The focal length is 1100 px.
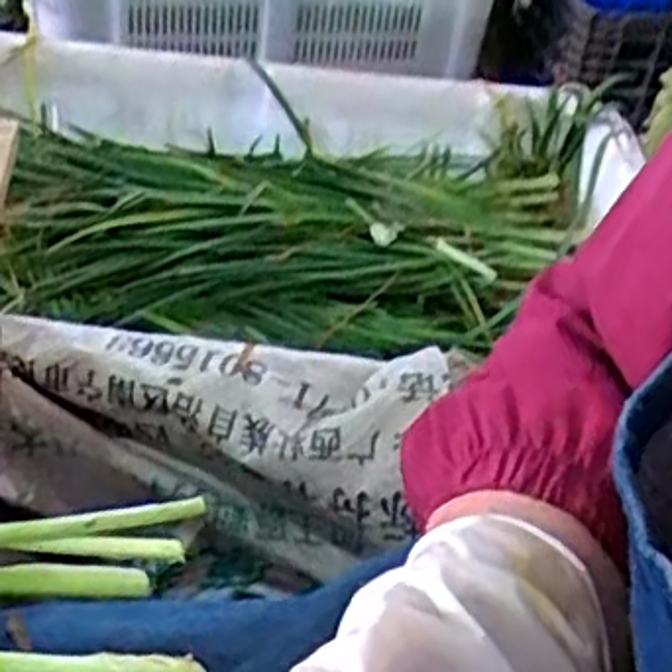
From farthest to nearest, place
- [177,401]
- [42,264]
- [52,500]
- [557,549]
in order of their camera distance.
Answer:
[42,264]
[52,500]
[177,401]
[557,549]

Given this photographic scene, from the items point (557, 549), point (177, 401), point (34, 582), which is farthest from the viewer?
point (177, 401)

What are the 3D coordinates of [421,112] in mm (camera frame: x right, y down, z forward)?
(75, -198, 993)

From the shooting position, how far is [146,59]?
3.203ft

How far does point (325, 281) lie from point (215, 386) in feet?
0.838

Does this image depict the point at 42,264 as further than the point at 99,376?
Yes

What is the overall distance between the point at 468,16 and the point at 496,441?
1.174m

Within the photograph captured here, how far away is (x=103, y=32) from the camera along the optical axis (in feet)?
4.204

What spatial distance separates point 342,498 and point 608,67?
94.2 centimetres

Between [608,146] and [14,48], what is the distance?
1.664 ft

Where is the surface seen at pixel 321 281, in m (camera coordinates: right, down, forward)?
(-0.012, -0.042, 0.853)

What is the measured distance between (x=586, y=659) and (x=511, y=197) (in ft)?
2.464

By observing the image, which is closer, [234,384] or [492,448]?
[492,448]

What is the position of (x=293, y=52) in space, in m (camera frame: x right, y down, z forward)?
(-0.053, -0.350, 1.364)

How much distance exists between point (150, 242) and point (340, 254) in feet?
0.493

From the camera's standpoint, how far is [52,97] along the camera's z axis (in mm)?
949

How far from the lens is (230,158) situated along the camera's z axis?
0.987m

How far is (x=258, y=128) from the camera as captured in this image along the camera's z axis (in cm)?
98.9

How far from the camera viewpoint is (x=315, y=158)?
0.991 meters

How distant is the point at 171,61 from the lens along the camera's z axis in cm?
99.6

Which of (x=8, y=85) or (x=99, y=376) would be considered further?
(x=8, y=85)

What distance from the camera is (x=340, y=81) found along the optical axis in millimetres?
995

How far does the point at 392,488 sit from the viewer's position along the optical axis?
1.979 feet
